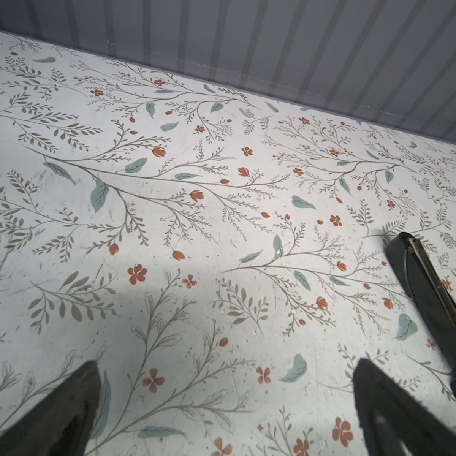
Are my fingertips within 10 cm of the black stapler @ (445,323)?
Nope
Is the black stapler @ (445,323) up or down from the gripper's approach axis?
Down
